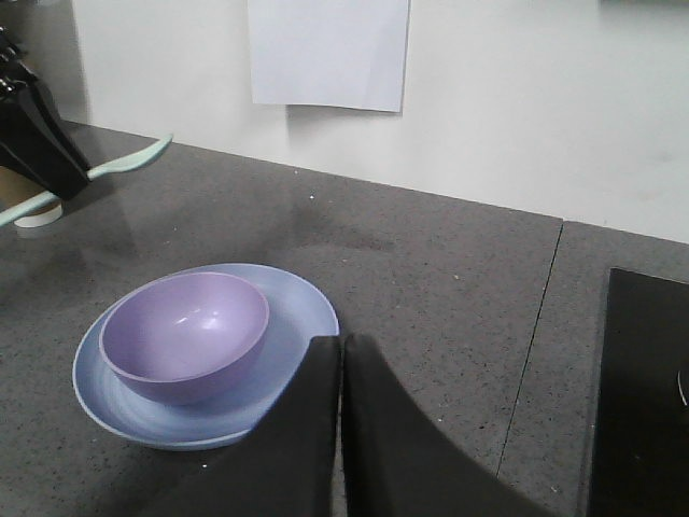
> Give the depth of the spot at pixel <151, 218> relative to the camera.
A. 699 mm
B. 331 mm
A. 699 mm
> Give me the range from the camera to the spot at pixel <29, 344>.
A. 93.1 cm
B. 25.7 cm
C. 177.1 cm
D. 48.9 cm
D. 48.9 cm
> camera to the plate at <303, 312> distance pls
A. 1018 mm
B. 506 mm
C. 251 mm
B. 506 mm
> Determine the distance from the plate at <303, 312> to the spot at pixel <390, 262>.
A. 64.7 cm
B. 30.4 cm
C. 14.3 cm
C. 14.3 cm
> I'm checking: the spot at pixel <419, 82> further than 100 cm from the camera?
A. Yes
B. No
B. No
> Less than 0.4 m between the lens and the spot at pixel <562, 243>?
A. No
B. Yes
A. No
